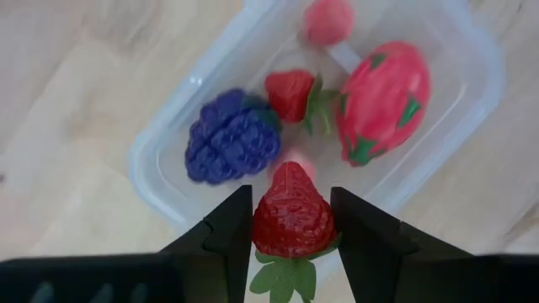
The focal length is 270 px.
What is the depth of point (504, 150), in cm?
20.0
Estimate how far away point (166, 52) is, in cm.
17.0
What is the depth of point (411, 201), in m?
0.202
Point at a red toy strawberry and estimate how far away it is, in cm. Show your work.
Location: (300, 100)
Opposite edges: (264, 82), (329, 111)
Size in the image = √((329 − 264)² + (111 − 82)²) = 71 px
True size ≈ 4.3 cm
Depth = focal length × true size ÷ size in the image = 270 × 4.3 ÷ 71 = 16.4 cm
